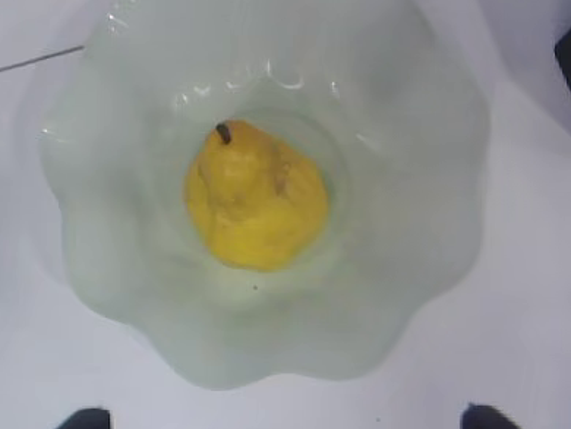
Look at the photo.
**Is the yellow pear too wide for the fingers, given they open to 100 mm? Return a boolean.**
false

**How do I get the pale green plate at (296, 44) to the location of the yellow pear at (255, 191)? Answer in camera directions: left/right, up/down, forward/back. No need to be exact.**
left: 21 mm, down: 86 mm and back: 64 mm

